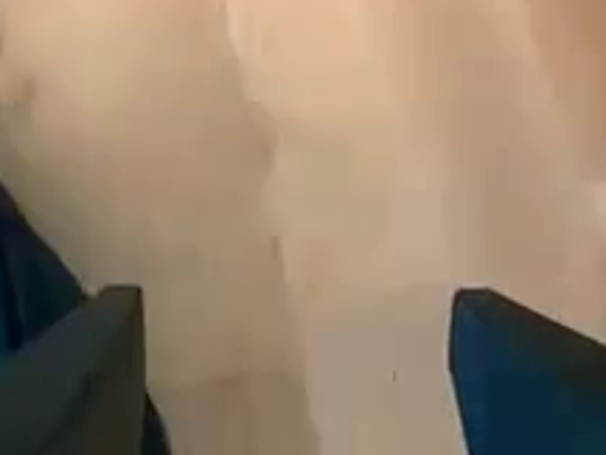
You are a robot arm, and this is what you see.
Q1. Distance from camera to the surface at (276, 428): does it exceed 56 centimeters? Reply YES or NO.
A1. NO

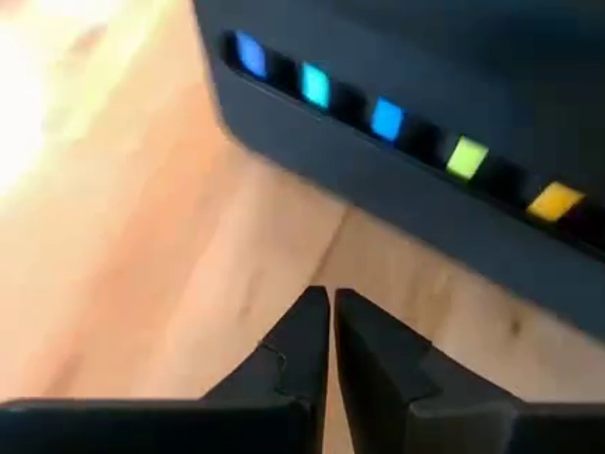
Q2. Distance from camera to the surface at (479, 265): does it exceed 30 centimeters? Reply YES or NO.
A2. NO

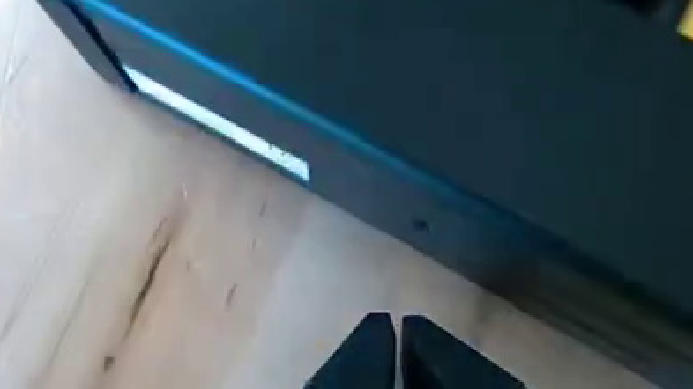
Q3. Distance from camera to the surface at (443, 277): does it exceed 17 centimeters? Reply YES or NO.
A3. NO

